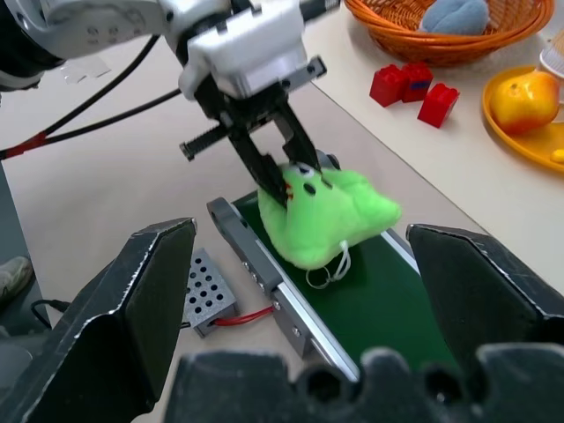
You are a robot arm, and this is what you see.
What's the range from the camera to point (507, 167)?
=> 39cm.
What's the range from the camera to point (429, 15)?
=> 48cm.
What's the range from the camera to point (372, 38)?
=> 54cm.
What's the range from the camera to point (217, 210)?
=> 28cm.
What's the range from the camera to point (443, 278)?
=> 9cm.
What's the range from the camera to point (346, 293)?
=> 24cm.
